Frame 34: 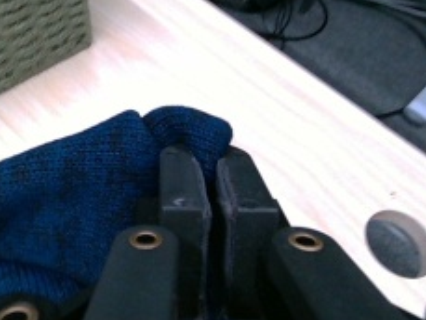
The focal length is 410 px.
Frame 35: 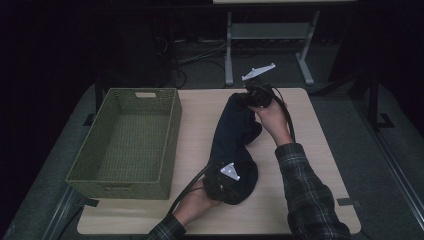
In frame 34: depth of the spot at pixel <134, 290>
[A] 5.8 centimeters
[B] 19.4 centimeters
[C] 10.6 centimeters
A

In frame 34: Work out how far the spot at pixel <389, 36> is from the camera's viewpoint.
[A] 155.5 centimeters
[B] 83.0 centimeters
A

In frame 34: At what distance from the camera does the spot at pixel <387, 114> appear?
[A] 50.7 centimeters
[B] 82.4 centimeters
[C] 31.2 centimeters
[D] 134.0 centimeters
D

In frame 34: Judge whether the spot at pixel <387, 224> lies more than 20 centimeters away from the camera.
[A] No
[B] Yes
B

